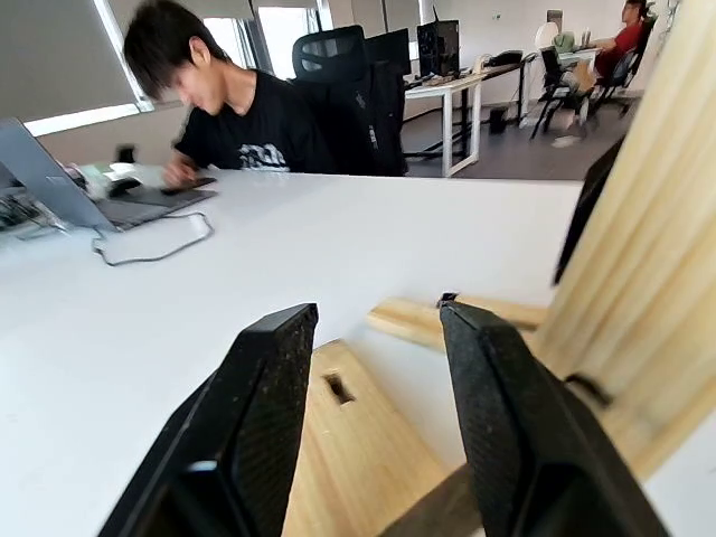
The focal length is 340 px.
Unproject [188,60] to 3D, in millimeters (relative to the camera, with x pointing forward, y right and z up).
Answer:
(813, -430, 547)

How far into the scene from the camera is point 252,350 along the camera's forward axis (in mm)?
68

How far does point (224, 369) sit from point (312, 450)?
16.0 centimetres

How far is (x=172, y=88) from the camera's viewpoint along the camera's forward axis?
2.743ft

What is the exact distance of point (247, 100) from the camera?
90.2cm

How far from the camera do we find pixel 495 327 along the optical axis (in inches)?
2.88

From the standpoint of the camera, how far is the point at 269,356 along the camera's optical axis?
6.7 cm

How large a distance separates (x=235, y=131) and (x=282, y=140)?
0.136 m

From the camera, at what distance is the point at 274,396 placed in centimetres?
6.7

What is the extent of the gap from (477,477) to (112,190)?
1.117m

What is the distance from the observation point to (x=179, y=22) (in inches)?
31.04

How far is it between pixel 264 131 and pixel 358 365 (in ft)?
2.865

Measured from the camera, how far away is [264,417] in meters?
0.062

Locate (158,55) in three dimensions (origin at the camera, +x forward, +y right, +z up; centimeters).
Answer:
(78.8, -48.9, 54.5)

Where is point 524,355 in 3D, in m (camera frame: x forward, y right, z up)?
(0.066, 0.030, -0.013)

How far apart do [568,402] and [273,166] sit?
40.21 inches

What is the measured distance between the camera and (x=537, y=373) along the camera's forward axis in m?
0.063
